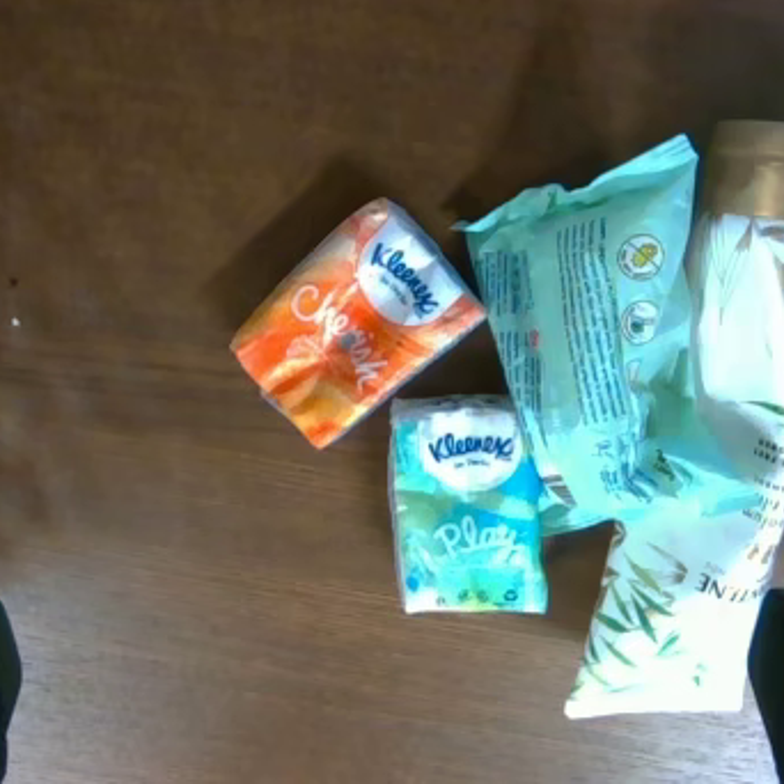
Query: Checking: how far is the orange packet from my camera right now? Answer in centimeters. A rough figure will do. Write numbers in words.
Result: Twenty-five centimetres.
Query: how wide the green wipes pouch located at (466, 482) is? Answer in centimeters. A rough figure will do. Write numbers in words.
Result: Five centimetres.
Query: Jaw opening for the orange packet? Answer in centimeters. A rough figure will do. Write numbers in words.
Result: Five centimetres.
